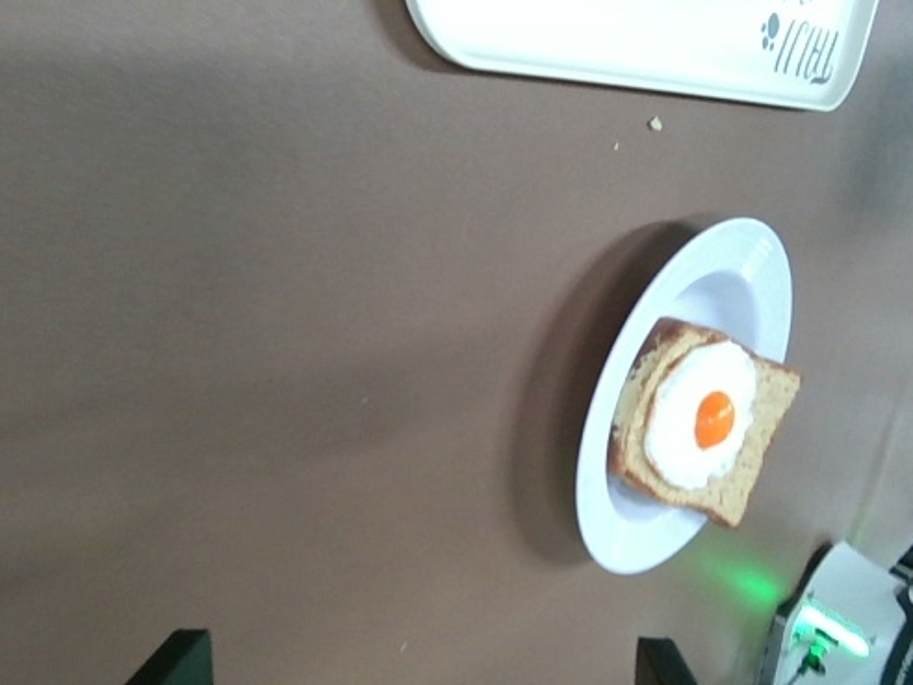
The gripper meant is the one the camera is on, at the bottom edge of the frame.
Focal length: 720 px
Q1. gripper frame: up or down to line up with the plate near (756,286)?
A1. up

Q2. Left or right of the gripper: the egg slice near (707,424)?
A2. right

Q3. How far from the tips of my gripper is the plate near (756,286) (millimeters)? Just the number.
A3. 352

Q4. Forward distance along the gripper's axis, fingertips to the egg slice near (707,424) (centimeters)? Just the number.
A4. 26.0

